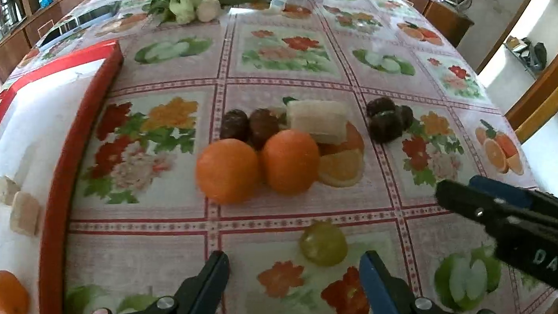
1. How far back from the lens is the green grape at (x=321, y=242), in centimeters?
12.1 centimeters
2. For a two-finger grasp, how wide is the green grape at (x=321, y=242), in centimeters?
2.6 centimeters
